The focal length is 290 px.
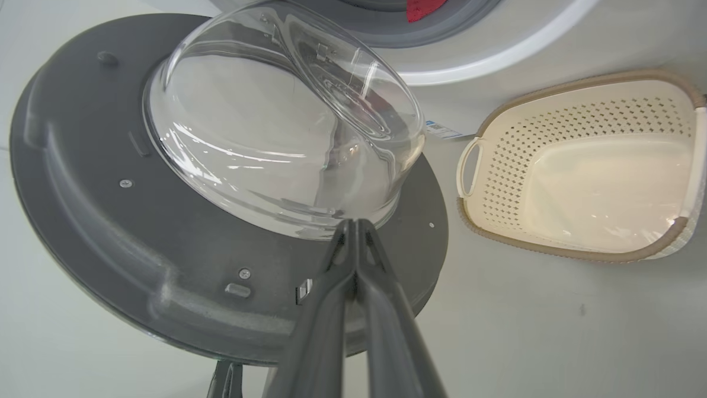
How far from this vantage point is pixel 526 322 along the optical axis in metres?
0.460

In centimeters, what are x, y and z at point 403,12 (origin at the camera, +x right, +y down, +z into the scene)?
(6.8, -25.5, 42.0)

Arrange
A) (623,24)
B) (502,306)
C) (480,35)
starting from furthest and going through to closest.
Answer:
(502,306), (480,35), (623,24)

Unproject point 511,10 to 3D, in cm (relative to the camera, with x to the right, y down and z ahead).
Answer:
(16.7, -20.0, 32.4)

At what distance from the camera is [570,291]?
16.92 inches

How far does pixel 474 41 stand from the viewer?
38.1 cm

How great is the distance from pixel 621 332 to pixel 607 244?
0.117m

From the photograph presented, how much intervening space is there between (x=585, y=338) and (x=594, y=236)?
146 mm

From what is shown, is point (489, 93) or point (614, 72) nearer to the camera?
point (614, 72)

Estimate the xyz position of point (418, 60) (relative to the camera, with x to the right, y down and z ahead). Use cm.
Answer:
(9.3, -20.0, 44.2)

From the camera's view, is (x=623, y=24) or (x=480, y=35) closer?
(x=623, y=24)

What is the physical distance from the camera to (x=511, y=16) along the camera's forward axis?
331mm

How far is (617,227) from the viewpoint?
0.404m

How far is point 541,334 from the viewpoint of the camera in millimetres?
436

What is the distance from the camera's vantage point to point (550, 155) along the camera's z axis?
49.5cm

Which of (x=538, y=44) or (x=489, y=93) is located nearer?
(x=538, y=44)

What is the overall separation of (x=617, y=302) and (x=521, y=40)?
14.10 inches

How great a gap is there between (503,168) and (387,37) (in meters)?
0.279

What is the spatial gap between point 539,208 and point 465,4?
34.6cm

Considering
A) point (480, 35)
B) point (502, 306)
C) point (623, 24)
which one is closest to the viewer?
point (623, 24)

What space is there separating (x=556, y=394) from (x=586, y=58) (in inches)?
17.14

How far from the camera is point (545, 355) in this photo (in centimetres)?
42.0

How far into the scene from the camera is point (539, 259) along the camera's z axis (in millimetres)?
487
